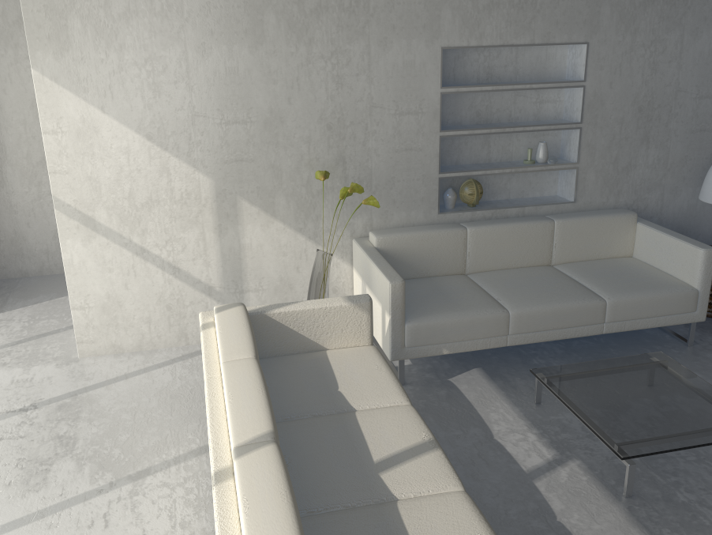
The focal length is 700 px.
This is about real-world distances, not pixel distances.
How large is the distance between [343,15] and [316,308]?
1688mm

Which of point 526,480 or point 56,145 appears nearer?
point 526,480

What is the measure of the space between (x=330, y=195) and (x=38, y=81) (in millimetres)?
1671

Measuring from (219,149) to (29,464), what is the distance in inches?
73.2

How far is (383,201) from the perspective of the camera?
4.22m

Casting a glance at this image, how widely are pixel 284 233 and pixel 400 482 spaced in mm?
2115

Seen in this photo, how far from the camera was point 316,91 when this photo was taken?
12.9 ft

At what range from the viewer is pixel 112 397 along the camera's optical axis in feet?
11.9

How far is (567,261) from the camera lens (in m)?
4.39

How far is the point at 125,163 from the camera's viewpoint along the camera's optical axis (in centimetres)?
380

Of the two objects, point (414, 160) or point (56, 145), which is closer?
point (56, 145)

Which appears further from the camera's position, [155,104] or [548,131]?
[548,131]

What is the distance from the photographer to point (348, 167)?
4.10m

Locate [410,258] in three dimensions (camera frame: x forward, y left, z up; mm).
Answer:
(4116, -322, 56)

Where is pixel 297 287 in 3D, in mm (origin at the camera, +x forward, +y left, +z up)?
(4265, 354, -120)

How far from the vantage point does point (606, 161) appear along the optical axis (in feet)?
14.8

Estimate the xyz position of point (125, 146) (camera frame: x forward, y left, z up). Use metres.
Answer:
(3.77, 1.25, 0.65)

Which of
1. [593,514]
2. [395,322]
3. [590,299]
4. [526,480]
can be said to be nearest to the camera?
[593,514]

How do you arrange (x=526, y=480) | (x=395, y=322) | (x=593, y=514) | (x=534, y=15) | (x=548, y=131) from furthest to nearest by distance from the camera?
(x=548, y=131), (x=534, y=15), (x=395, y=322), (x=526, y=480), (x=593, y=514)

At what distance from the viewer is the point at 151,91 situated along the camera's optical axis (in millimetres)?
3715

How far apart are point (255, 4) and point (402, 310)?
180 cm

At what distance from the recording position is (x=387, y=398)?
2839mm

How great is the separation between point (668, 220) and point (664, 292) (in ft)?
3.44
